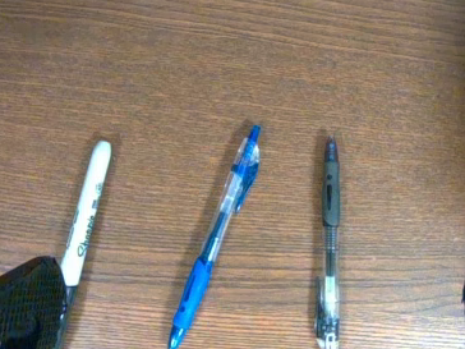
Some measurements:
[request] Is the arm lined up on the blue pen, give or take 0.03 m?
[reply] No
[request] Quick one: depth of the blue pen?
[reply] Roughly 0.261 m
